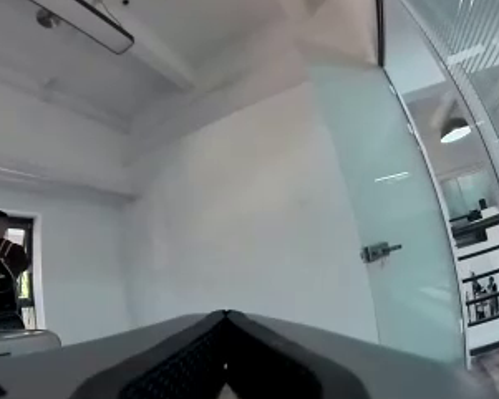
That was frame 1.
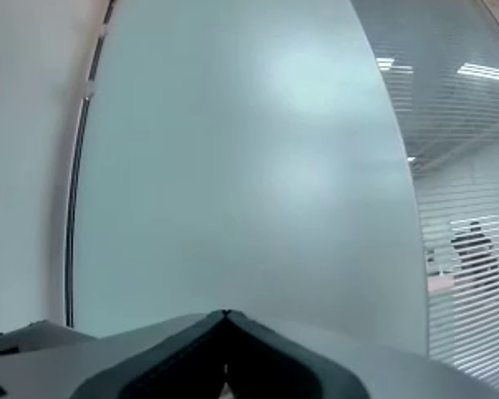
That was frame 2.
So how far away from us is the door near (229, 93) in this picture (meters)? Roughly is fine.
0.7
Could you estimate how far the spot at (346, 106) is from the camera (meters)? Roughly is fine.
0.7
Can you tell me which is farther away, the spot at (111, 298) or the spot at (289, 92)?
spot at (289, 92)
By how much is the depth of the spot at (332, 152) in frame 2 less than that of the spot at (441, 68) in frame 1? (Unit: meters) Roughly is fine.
0.1
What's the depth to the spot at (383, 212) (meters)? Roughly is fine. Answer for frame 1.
1.2
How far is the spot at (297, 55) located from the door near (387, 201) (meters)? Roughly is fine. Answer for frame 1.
1.7
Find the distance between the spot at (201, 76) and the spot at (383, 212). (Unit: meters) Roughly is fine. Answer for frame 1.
2.4
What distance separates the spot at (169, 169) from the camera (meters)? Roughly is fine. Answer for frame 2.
0.7
